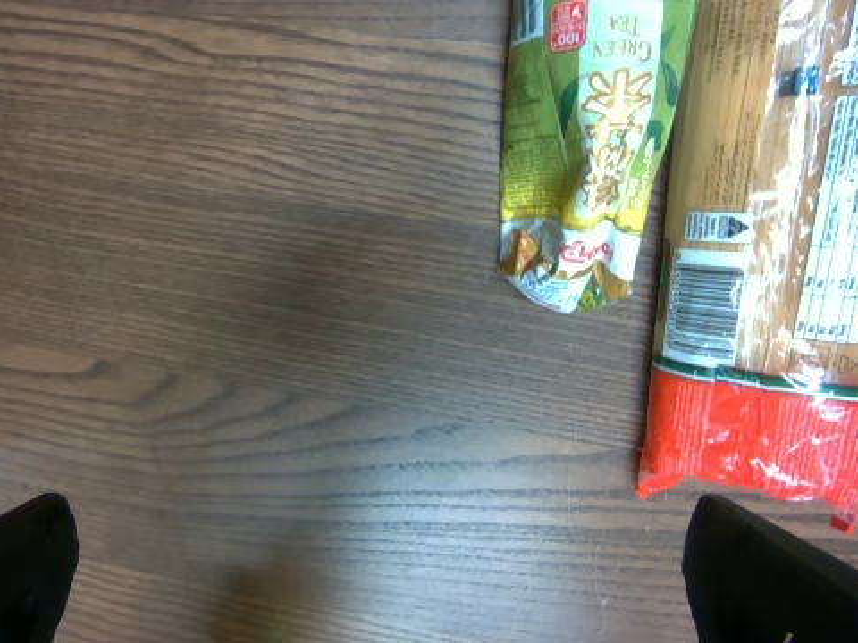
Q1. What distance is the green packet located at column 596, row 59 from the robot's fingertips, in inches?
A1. That's about 6.6 inches.

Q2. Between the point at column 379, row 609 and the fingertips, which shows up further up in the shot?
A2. The fingertips are further up in the shot.

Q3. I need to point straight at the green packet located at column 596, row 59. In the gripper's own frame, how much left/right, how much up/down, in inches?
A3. It's 2.9 inches to the right and 2.6 inches up in the gripper's frame.

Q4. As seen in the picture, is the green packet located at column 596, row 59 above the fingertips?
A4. Yes.

